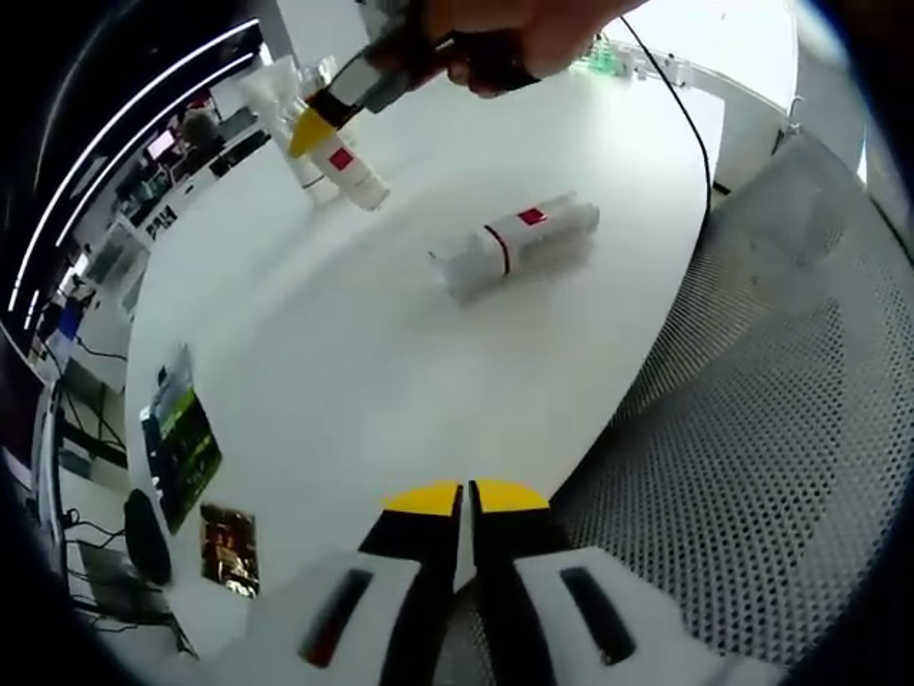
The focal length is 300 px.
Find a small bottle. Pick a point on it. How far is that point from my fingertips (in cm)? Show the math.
Where the fingertips would meet: at (456, 460), depth ~ 12.4 cm
Small bottle: at (500, 249), depth ~ 17.2 cm
Ahead = object depth - fingertip depth = 17.2 - 12.4 = 4.8 cm
Right of the fingertips ~ 2.5 cm
Down from the fingertips ~ -10.6 cm
Distance = sqrt(ahead**2 + right**2 + down**2) = sqrt(4.8**2 + 2.5**2 + (-10.6)**2) = 11.9 cm
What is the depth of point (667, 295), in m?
0.168
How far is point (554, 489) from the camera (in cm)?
12.6
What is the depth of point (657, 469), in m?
0.117
